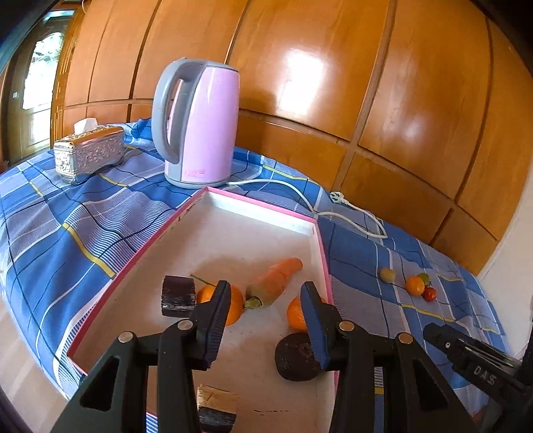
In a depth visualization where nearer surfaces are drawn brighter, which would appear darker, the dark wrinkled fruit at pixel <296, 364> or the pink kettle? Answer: the pink kettle
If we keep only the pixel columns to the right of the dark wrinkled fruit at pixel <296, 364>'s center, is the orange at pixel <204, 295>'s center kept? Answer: no
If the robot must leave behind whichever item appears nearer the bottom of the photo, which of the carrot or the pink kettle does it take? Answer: the pink kettle
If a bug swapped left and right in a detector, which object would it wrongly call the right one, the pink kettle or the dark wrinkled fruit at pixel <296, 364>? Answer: the pink kettle
